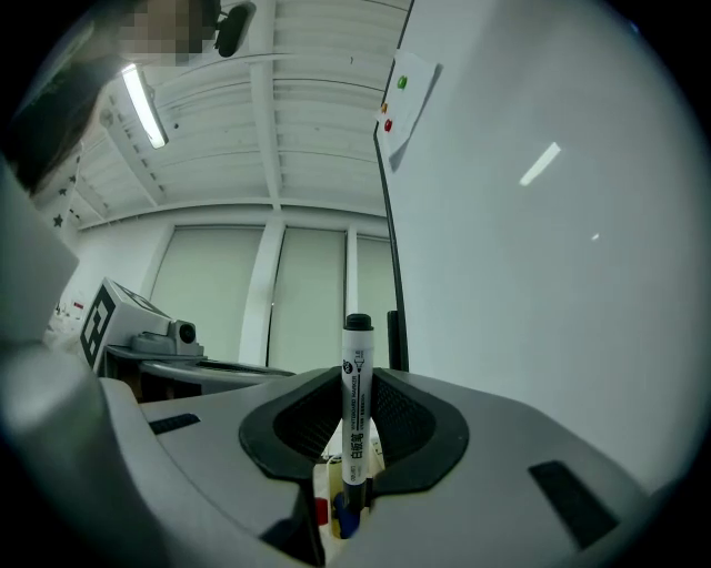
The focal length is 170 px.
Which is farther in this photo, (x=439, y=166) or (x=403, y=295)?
(x=403, y=295)

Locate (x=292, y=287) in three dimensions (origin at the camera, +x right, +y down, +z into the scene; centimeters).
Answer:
(-66.5, 6.1, 169.2)

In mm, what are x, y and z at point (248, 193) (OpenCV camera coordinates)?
(-1220, -1003, 1580)

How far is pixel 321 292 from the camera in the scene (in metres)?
1.739

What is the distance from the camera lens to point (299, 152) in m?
1.325

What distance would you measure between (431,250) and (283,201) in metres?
1.914

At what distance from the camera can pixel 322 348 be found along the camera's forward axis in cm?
159.4

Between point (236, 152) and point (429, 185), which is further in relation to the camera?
point (236, 152)

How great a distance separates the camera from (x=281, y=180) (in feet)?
5.136

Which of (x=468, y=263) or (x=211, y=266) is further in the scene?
(x=211, y=266)

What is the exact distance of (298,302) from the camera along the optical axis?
1.666m

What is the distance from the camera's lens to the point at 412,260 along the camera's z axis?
20.8 centimetres

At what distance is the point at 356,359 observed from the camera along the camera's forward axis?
0.094m

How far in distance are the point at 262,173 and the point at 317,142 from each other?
0.687 metres

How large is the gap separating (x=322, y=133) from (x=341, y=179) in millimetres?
500

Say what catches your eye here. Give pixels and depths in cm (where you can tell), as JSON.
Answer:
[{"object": "beige holder", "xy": [330, 505]}, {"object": "white marker", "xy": [356, 405], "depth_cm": 8.8}]

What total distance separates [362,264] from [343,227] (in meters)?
0.480

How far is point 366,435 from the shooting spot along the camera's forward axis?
87mm
